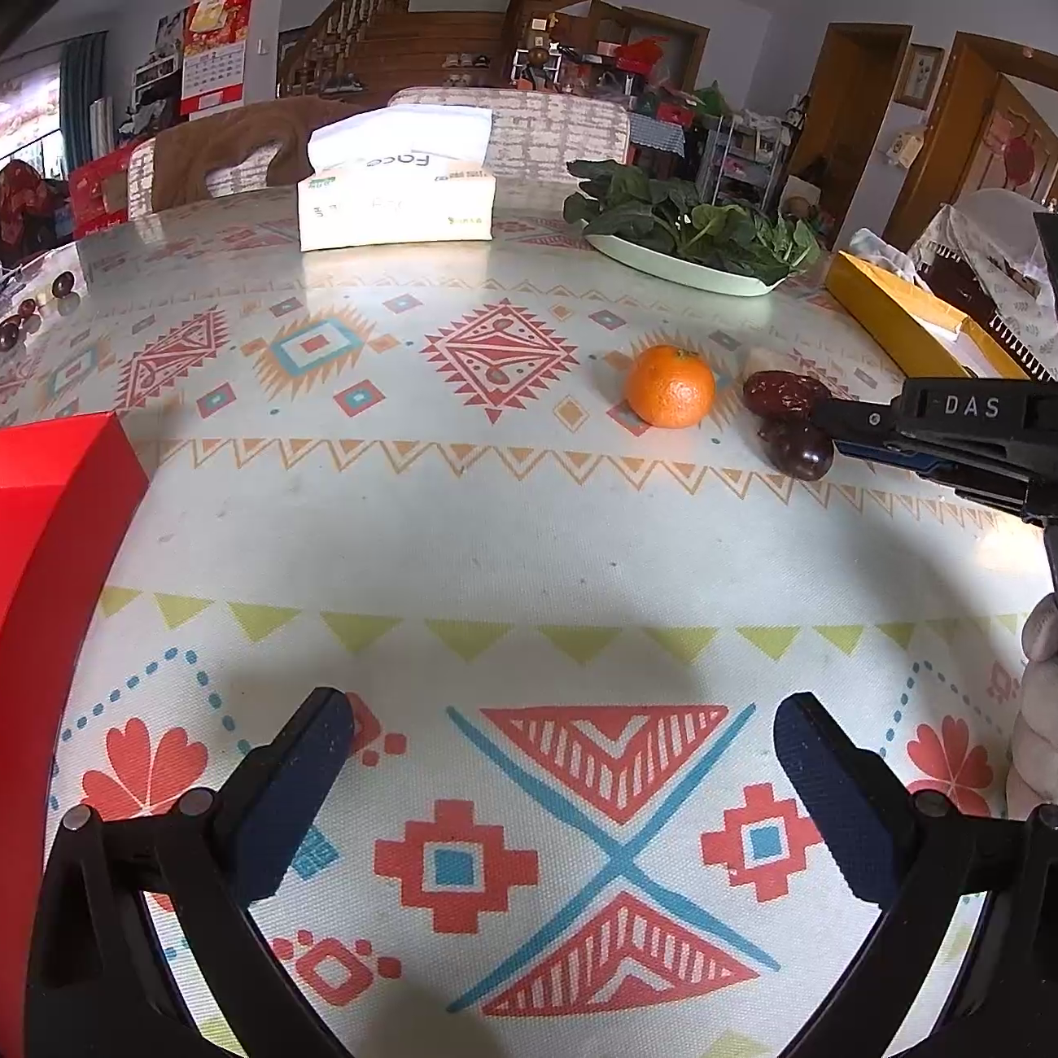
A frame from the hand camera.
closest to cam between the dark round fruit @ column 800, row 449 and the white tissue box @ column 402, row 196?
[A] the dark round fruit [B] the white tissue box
[A]

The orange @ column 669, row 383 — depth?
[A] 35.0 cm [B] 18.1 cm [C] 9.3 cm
[B]

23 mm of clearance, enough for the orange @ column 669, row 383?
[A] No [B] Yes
[A]

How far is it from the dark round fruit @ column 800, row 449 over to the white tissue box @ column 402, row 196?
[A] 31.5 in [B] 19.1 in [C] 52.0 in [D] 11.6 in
[D]

